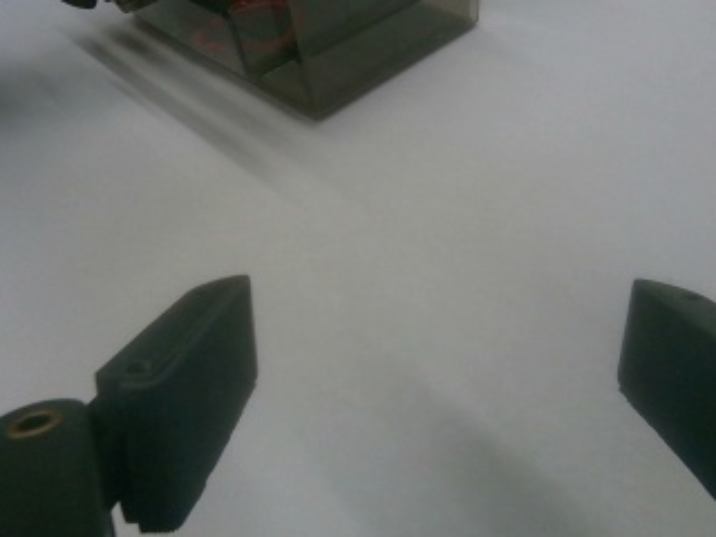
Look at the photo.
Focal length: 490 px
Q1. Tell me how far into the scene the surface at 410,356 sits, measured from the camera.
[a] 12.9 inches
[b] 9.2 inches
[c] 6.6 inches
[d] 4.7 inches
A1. [c]

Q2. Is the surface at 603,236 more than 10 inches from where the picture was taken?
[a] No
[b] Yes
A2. [a]

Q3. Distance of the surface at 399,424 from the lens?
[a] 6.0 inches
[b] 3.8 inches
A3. [a]

